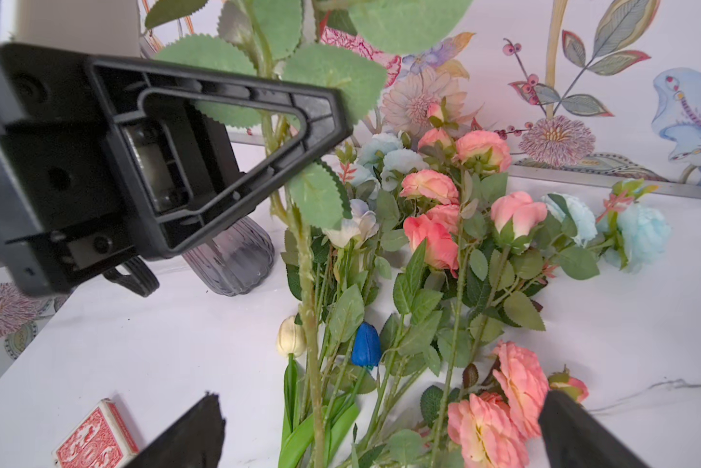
[request] Does a 10 cm forward stroke of the gripper carry the fingertips past the white tulip at [290, 337]? Reply YES or NO.
[reply] NO
[request] How should the gripper move laterally to back off from the blue tulip at [366, 345]: to the right or to the left?
[reply] right
[request] in the photo, which way should the gripper shift sideways to get in line with the white tulip at [290, 337]?
[reply] left
